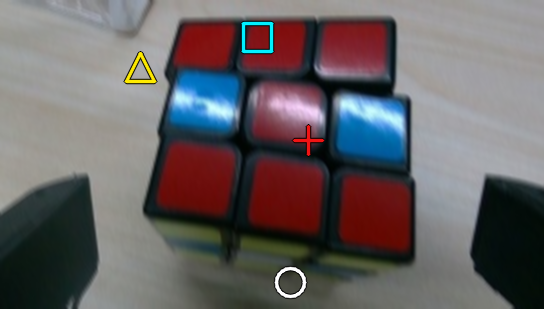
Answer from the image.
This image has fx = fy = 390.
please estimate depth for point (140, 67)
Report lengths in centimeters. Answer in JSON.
{"result_cm": 16.7}
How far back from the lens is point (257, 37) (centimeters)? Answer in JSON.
{"result_cm": 9.8}
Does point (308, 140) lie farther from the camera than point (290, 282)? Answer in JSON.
{"result": false}
